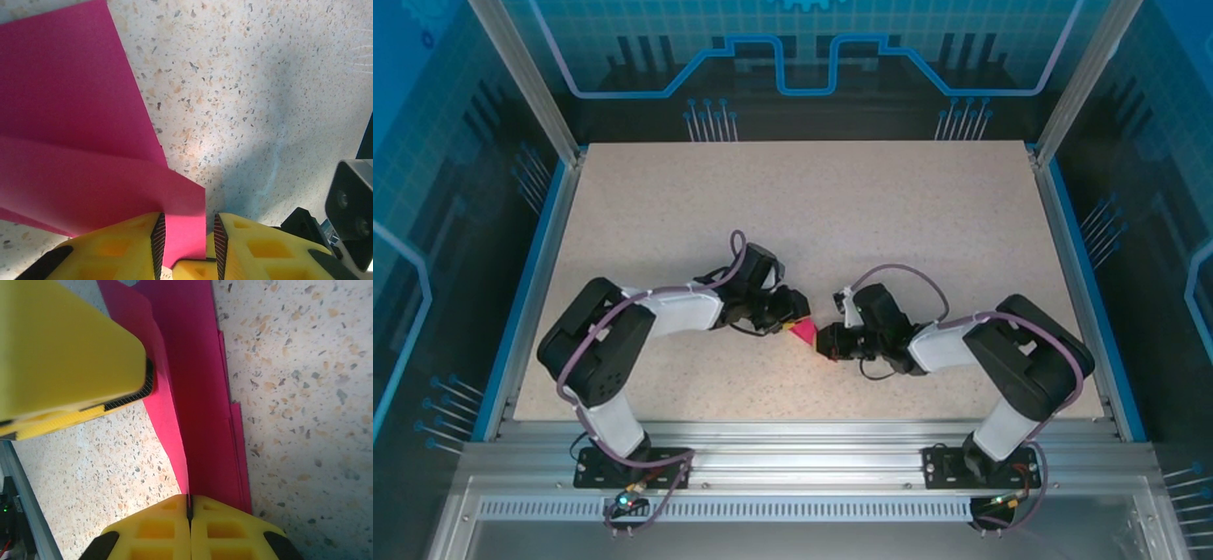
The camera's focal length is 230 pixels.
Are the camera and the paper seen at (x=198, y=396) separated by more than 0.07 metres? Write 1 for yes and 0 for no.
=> 1
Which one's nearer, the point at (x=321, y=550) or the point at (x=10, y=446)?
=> the point at (x=321, y=550)
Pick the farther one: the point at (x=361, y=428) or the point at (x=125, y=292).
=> the point at (x=125, y=292)
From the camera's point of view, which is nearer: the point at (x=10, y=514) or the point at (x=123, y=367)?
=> the point at (x=123, y=367)
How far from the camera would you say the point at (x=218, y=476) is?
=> 0.092 metres
